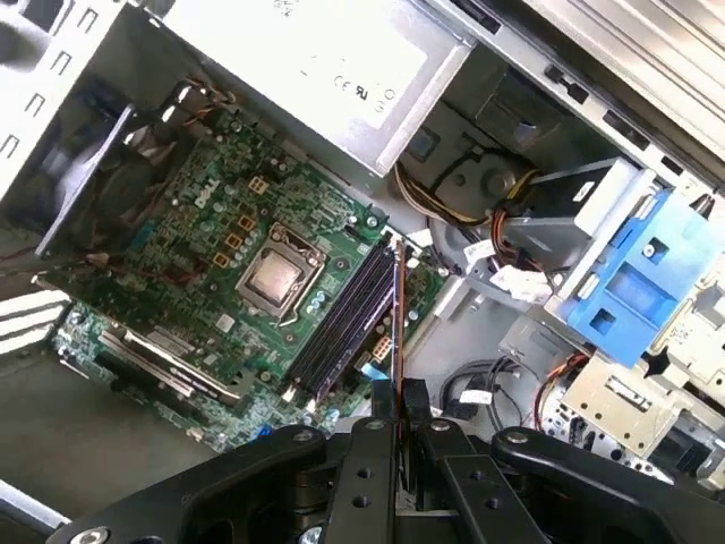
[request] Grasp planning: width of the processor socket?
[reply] 4.9 centimeters
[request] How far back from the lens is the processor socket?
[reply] 36.3 centimeters
